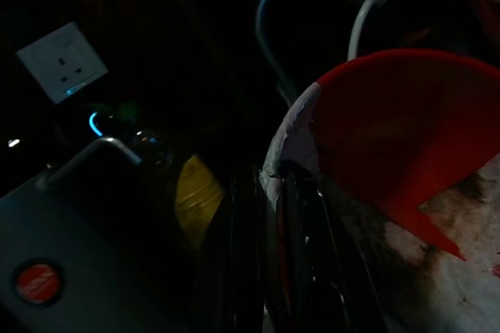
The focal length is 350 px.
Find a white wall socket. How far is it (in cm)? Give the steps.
Position in the image: (64, 63)
Edge pixels: (44, 36), (80, 88)
Size in the image = sqrt((80 - 44)^2 + (88 - 36)^2) = 63 px
Actual size ≈ 7.9 cm
Distance = focal length * actual size / size in the image = 350 * 7.9 / 63 = 43.9 cm
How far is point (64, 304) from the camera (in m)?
0.314
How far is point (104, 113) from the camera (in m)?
0.410
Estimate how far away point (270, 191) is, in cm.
9.5
